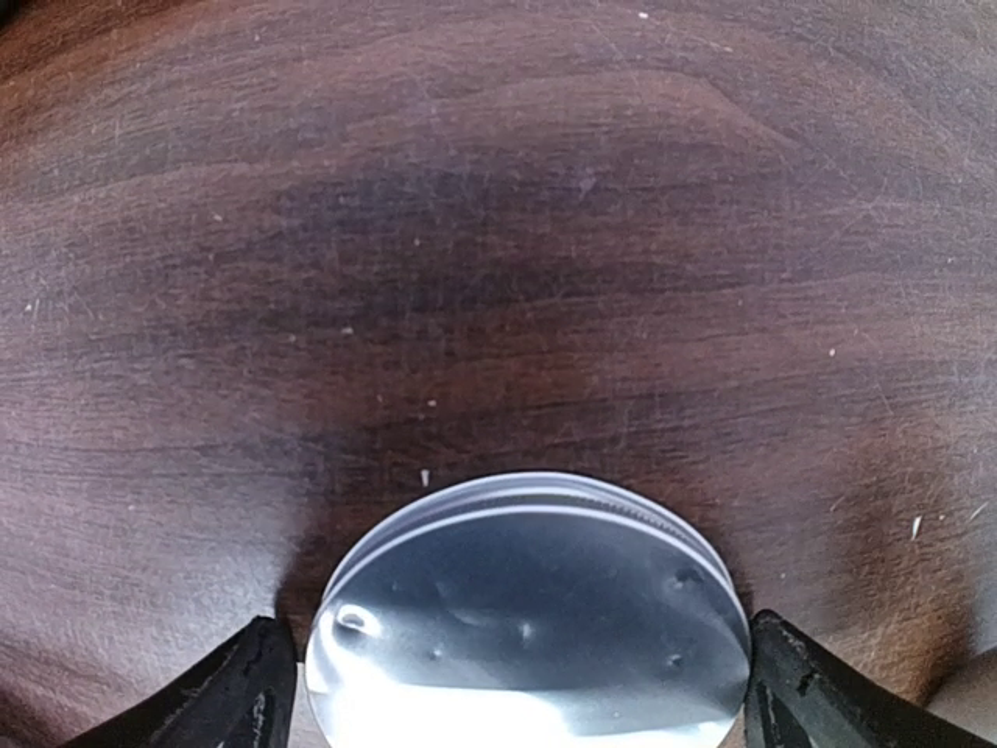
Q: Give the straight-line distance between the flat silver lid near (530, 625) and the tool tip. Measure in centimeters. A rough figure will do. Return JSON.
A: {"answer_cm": 2}
